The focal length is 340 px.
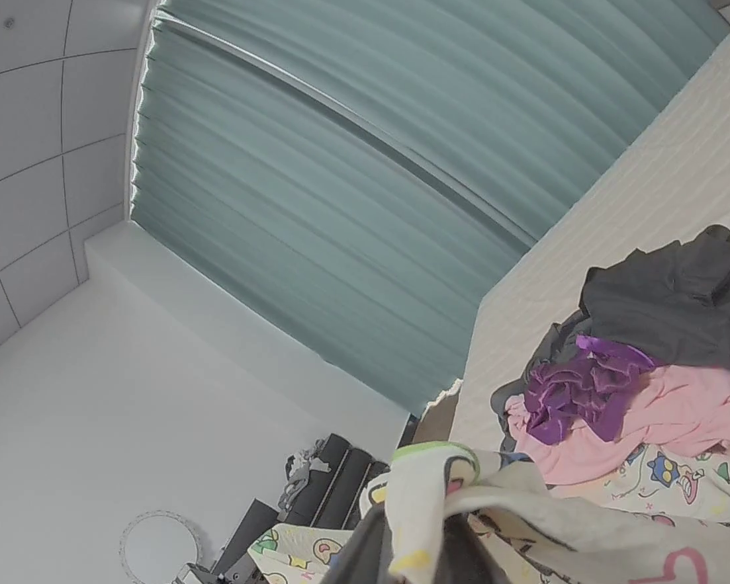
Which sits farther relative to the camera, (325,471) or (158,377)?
(158,377)

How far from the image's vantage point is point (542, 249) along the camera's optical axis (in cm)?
114.0

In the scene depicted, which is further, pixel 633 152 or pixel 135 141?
pixel 135 141

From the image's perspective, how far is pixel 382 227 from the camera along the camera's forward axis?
6.004 ft

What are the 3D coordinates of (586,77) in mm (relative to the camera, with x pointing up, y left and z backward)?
(894, -858, -1092)

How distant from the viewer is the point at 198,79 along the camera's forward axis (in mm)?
1749

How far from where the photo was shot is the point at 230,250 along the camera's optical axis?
2346 mm

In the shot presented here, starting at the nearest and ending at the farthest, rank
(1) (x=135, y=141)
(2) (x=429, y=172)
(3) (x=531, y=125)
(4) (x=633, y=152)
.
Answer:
(4) (x=633, y=152) → (3) (x=531, y=125) → (2) (x=429, y=172) → (1) (x=135, y=141)

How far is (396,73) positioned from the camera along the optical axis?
1393mm

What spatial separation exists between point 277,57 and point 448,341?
1.847 metres

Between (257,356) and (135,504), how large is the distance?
49.76 inches

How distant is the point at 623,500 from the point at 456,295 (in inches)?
63.99

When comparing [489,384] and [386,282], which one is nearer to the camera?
[489,384]

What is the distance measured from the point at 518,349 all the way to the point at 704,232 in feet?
1.901

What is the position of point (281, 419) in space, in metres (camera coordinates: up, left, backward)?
(-0.913, 0.620, -2.366)

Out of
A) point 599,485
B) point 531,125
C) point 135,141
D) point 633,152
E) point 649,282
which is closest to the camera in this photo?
point 599,485

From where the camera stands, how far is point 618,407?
0.347 metres

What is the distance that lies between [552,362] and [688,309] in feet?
1.023

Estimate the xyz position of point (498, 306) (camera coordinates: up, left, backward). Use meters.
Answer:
(-0.049, -0.493, -1.203)

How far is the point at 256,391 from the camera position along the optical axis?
2.297 metres

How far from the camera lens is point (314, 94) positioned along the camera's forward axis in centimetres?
156.2

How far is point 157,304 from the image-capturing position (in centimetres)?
226.0

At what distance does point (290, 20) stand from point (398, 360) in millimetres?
2078
